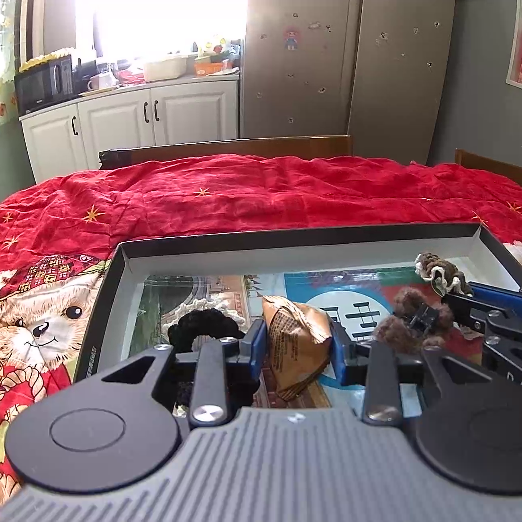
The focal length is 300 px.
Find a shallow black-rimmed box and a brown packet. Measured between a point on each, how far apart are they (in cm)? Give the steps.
Shallow black-rimmed box: at (343, 247), depth ≈ 23.0 cm
Brown packet: at (299, 336), depth ≈ 12.6 cm
Offset across the image ≈ 5.4 cm
Depth offset = 23.0 − 12.6 = 10.4 cm
Total distance = √(offset across the image² + depth offset²) = √(5.4² + 10.4²) = 11.7 cm
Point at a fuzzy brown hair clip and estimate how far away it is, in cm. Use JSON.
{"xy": [395, 330], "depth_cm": 15.5}
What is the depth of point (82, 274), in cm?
21.2
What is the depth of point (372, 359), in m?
0.090
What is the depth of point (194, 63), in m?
1.344
